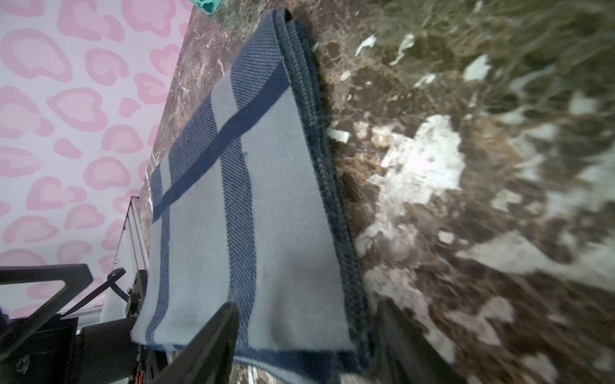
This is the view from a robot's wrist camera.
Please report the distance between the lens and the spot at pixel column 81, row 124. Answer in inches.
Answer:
It's 15.6 inches away.
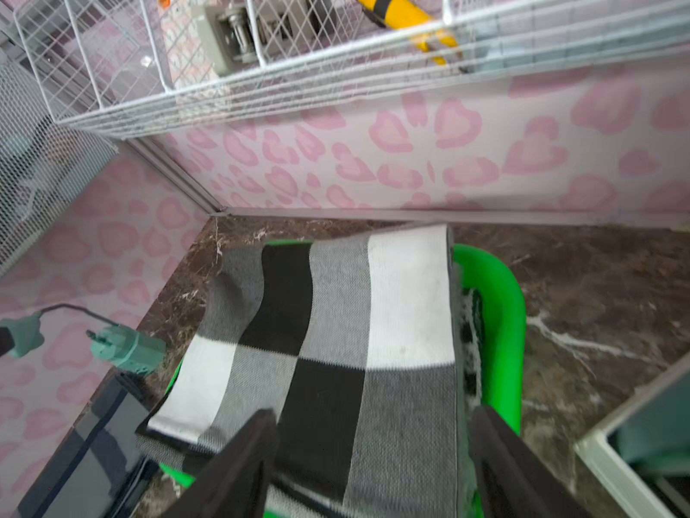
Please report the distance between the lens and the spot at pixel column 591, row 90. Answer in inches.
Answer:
It's 10.1 inches away.
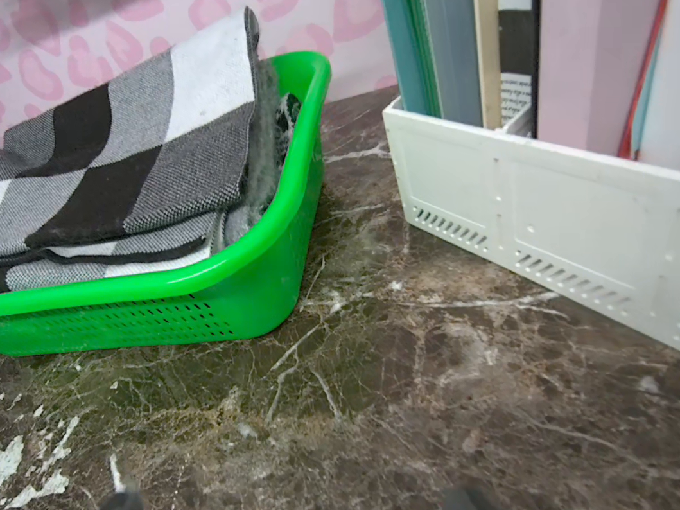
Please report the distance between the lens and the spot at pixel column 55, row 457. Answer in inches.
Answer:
It's 11.1 inches away.
